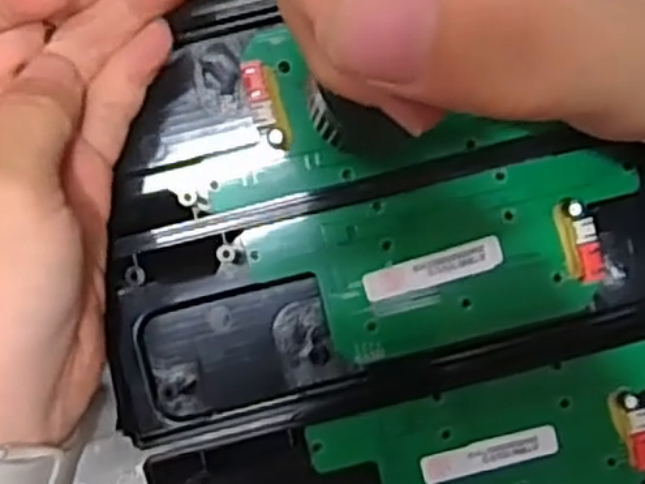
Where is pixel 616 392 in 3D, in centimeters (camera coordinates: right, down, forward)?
(10.5, 5.3, 29.2)

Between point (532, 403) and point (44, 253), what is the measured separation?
0.568 feet

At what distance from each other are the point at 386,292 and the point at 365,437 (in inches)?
2.01

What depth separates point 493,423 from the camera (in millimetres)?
294

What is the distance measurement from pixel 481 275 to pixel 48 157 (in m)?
0.147

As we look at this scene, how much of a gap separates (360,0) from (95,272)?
0.549ft

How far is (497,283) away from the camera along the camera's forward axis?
29.5 centimetres

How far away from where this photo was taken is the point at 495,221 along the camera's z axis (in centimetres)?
29.5

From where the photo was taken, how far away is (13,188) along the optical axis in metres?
0.211

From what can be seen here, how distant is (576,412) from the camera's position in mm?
295

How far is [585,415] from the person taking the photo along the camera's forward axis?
0.966 feet

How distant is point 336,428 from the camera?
29.2cm

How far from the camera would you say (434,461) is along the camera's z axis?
11.45 inches

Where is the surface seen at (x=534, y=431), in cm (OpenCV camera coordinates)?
(7.6, 6.8, 29.4)

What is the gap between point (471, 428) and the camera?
29.3cm

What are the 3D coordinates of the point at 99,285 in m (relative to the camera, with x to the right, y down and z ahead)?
(-0.065, 0.014, 0.254)

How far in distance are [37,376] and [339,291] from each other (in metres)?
0.110
